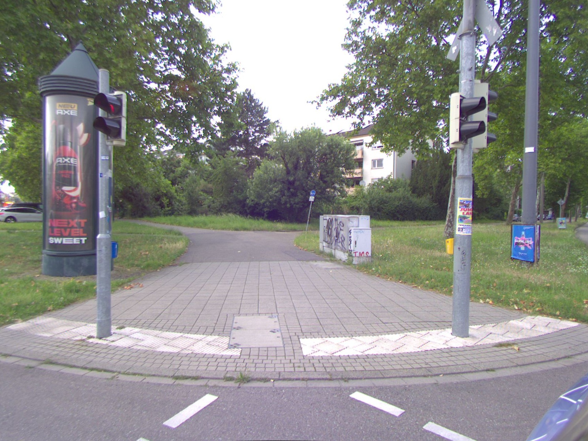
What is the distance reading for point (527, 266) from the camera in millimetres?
9447

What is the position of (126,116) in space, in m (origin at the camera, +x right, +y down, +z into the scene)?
(-2.06, -1.24, 4.41)

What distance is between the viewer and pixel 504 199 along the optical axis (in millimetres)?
73612

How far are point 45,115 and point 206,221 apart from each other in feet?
63.6

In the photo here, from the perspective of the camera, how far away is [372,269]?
31.1 ft

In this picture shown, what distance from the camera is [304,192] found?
30.1 meters

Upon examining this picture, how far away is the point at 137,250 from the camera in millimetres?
12762

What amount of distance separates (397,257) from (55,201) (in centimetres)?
940

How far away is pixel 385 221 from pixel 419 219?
5.90m

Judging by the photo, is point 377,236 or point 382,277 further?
point 377,236

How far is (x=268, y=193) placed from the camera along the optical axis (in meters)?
31.6

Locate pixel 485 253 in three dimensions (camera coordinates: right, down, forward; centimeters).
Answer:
(658, 108, 1287)

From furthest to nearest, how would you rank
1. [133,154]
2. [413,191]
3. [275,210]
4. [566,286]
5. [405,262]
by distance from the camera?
[413,191] → [275,210] → [133,154] → [405,262] → [566,286]

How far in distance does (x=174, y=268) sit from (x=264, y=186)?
22601mm

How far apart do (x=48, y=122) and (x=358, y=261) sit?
28.7ft

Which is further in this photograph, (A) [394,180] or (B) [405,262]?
(A) [394,180]

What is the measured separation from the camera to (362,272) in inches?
372

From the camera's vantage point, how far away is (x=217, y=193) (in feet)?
120

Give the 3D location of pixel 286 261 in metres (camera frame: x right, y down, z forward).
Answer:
(-0.23, 1.22, 11.24)

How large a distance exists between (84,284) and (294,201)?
23.6m

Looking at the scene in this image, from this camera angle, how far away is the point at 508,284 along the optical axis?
23.8 feet

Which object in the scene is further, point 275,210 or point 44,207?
point 275,210

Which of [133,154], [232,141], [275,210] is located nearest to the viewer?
[133,154]
